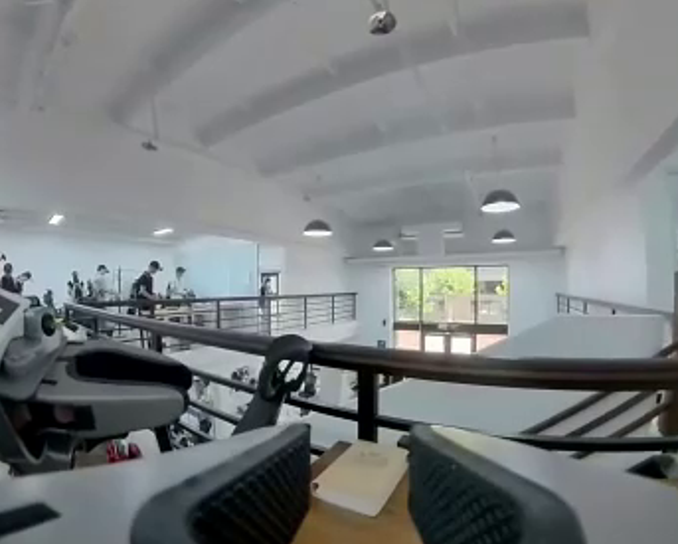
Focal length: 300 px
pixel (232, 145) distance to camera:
4.76 meters
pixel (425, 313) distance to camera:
5.97 meters
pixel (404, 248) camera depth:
6.07 meters
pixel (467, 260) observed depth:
5.57 meters
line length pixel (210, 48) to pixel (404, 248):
4.80 meters
